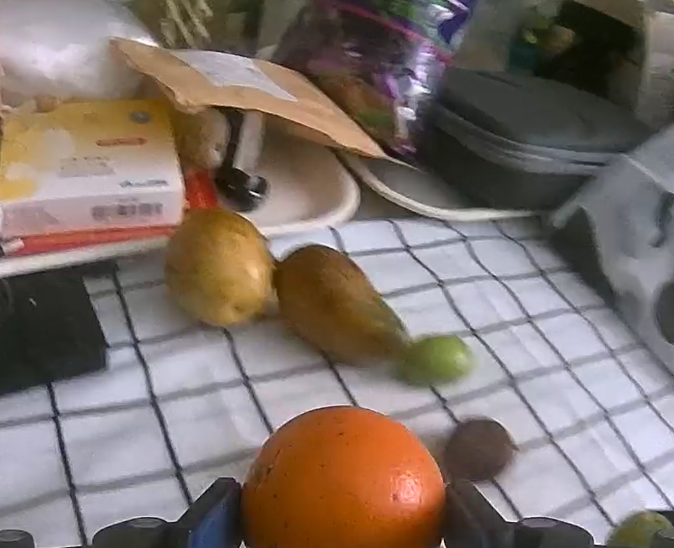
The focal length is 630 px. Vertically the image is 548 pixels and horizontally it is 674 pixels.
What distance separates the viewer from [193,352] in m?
0.298

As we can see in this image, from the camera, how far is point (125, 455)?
0.805ft

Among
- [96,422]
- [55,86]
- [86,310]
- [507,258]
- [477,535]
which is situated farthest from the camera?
[507,258]

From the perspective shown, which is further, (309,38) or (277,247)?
(309,38)

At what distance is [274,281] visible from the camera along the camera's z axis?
1.009 ft

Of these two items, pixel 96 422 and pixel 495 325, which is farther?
pixel 495 325

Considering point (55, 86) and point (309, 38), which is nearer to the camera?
point (55, 86)

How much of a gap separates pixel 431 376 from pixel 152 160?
20.2 cm

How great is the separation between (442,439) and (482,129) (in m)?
0.230

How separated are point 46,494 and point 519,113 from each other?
391 mm

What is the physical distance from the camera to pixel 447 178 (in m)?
0.453

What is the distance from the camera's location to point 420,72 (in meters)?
0.432

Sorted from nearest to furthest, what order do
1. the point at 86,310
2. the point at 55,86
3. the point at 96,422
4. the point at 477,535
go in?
the point at 477,535 → the point at 96,422 → the point at 86,310 → the point at 55,86

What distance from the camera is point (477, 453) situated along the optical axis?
26.8 cm

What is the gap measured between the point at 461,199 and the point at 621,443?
0.212 metres

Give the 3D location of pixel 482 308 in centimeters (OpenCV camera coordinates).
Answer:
(8.8, 2.0, 37.4)

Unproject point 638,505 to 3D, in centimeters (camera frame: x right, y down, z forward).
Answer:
(15.9, 11.7, 28.2)

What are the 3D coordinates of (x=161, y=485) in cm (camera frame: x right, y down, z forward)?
(-7.3, 8.5, 23.9)

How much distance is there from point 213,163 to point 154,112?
0.053 meters

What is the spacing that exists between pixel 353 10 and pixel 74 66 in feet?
0.645

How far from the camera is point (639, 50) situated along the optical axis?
20.52 inches

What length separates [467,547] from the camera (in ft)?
0.365

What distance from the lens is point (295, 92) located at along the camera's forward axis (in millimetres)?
397
